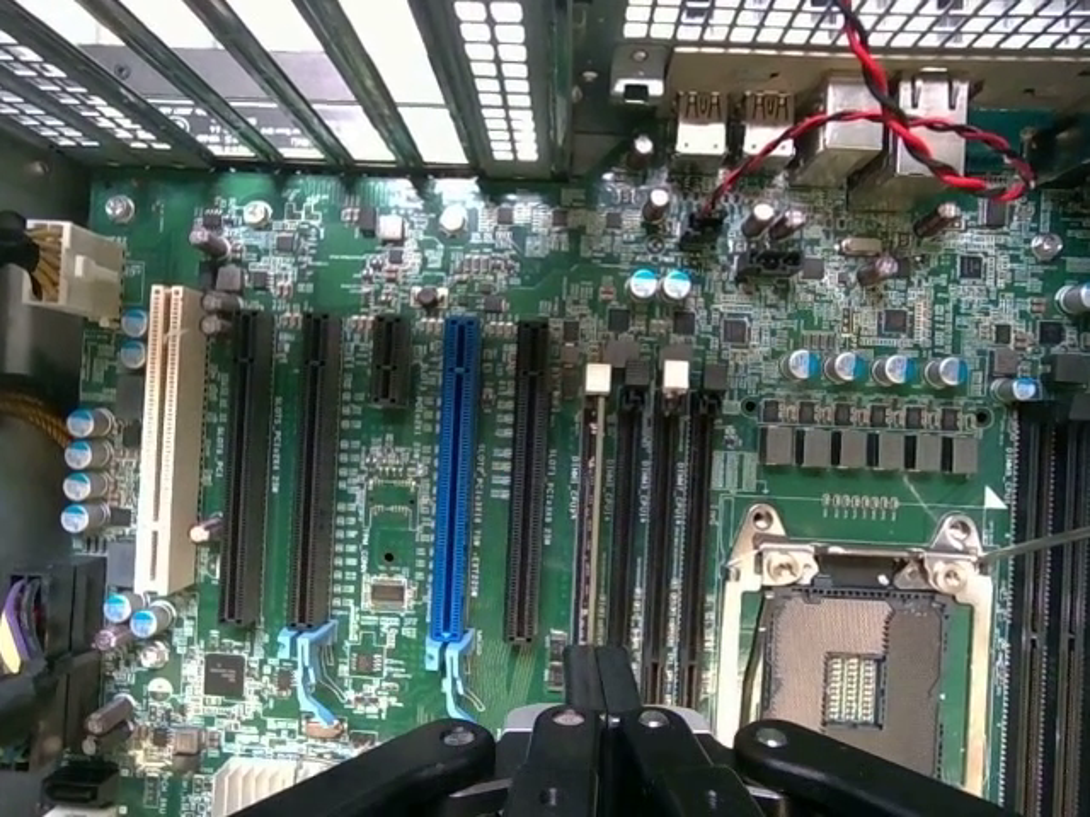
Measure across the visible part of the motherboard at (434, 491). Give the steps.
Real size ~ 27.2 cm
Opposite edges: (82, 494), (1039, 488)
Size in pixels = sqrt((1039 - 82)**2 + (494 - 488)**2) = 957 px
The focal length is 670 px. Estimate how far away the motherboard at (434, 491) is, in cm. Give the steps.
Distance = focal length * real size / size in pixels = 670 * 27.2 / 957 = 19.0 cm
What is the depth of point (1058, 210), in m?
0.191
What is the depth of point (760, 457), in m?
0.191
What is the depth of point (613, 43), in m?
0.159
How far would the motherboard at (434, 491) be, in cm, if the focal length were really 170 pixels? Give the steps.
Distance = focal length * real size / size in pixels = 170 * 27.2 / 957 = 4.8 cm
